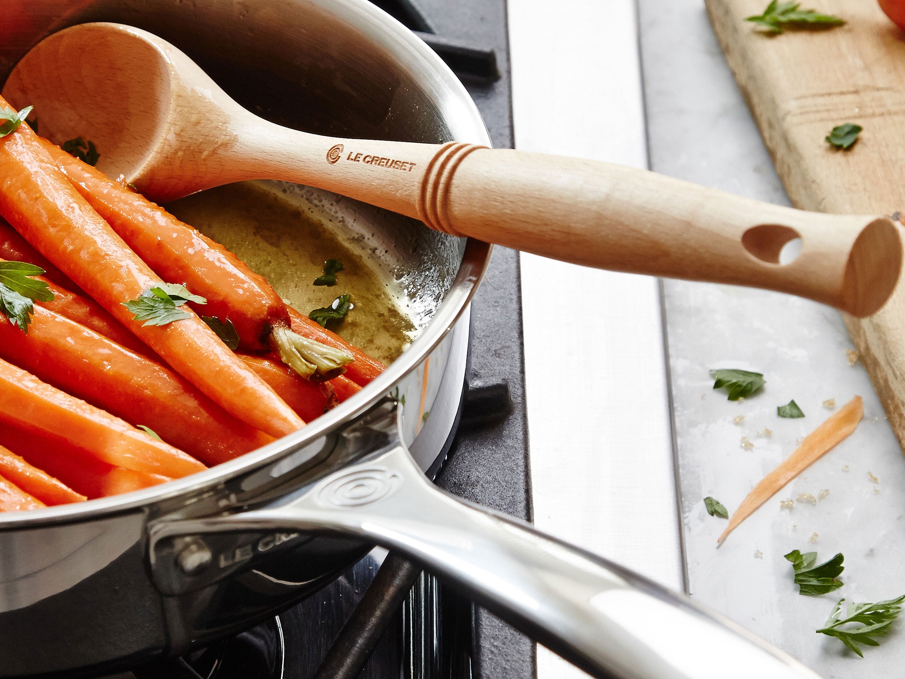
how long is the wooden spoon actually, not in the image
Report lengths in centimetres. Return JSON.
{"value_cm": 26.7}
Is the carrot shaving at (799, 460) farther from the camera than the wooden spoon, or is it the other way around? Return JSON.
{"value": "carrot shaving"}
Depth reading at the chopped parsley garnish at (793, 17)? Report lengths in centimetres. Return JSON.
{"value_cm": 73.2}
